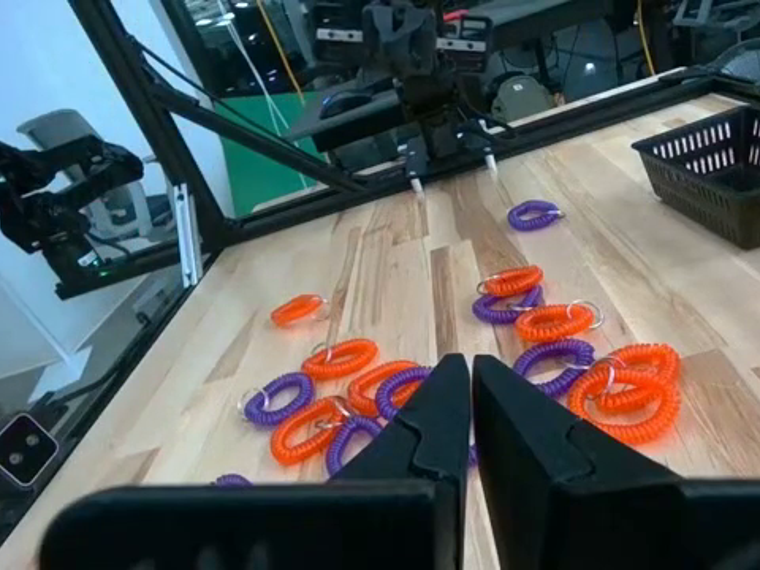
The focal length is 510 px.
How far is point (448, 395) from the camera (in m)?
0.082
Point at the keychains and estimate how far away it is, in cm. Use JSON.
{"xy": [547, 323], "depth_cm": 36.4}
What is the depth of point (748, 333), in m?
0.300
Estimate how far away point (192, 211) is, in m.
0.723
